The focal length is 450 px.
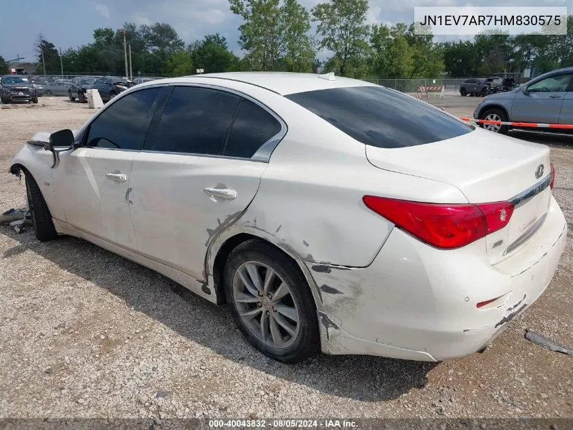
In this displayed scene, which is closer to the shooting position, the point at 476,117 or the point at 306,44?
the point at 476,117

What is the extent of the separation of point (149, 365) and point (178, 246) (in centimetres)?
75

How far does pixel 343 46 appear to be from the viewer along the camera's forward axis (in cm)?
5188

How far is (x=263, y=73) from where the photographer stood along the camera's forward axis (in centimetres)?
344

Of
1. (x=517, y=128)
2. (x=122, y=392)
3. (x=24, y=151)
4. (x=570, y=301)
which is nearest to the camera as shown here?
(x=122, y=392)

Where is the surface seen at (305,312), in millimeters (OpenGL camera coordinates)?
(100, -513, -2377)

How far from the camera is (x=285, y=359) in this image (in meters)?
2.60

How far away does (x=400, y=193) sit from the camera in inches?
79.6

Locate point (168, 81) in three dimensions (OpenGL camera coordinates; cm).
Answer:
(-88, 100, -336)

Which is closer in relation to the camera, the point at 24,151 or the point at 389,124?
the point at 389,124

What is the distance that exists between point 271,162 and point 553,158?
836 centimetres

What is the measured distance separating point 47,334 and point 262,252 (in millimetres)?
1663

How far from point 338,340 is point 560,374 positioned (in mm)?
1309

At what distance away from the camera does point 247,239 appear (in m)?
2.59

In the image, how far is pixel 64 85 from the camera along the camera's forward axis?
38656 millimetres

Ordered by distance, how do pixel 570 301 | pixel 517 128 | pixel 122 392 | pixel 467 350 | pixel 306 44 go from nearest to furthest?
1. pixel 467 350
2. pixel 122 392
3. pixel 570 301
4. pixel 517 128
5. pixel 306 44

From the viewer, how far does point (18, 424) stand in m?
2.24

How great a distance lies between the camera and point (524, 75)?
1752 inches

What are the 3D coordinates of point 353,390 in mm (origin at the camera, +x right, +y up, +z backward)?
(366, -957, -2451)

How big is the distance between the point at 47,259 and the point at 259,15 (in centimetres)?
4294

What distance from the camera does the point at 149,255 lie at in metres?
3.25

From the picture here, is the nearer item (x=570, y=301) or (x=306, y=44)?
(x=570, y=301)

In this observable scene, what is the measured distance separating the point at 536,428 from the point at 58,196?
3.95 metres
